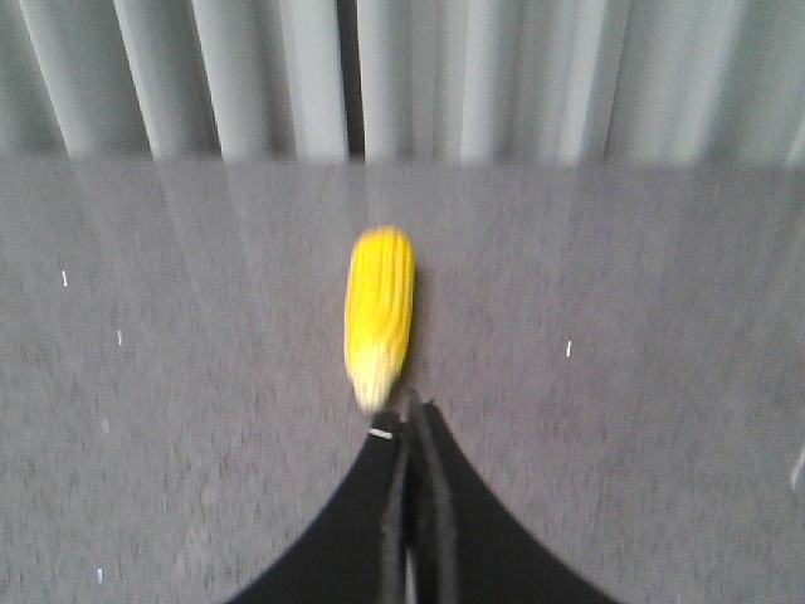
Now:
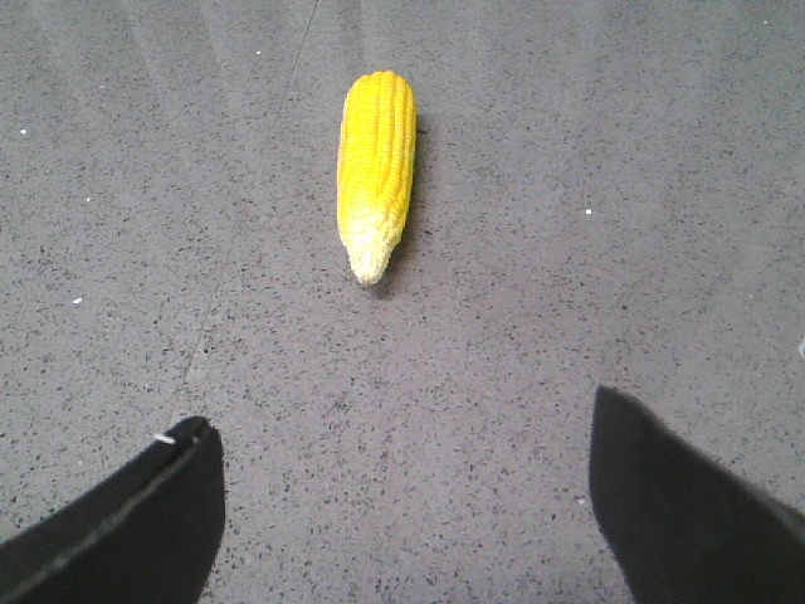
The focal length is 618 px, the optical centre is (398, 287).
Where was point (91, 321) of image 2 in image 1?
[116, 445]
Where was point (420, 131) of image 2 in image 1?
[417, 280]
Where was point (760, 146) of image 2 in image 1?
[718, 294]
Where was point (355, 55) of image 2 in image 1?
[360, 215]
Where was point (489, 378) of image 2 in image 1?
hidden
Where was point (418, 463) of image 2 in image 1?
hidden
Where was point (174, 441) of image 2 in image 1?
on the gripper
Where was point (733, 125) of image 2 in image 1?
[693, 275]
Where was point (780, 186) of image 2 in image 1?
[738, 328]
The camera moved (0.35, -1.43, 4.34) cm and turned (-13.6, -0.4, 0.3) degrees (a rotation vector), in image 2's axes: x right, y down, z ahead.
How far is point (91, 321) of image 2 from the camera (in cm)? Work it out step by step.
In image 1: (116, 445)
Lens distortion: small
Without the rotation = (116, 445) rotated by (13.6, 0.4, -0.3) degrees = (130, 296)
Parallax in x = 130 - 91 = 39 px
Pixels from centre = 130 - 398 = -268 px
Depth = (focal length × move right - pixels from centre × move ahead) / parallax = (618 × 0.35 - (-268) × 4.34) / 39 = (216.3 - (-1163.12)) / 39 = 1379.42 / 39 = 35.4 cm
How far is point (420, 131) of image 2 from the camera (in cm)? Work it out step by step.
In image 1: (417, 280)
Lens distortion: small
Without the rotation = (417, 280) rotated by (13.6, 0.4, -0.3) degrees = (422, 130)
Parallax in x = 422 - 420 = 2 px, too small to triangulate
Depth by eye ≈ 46.6 cm
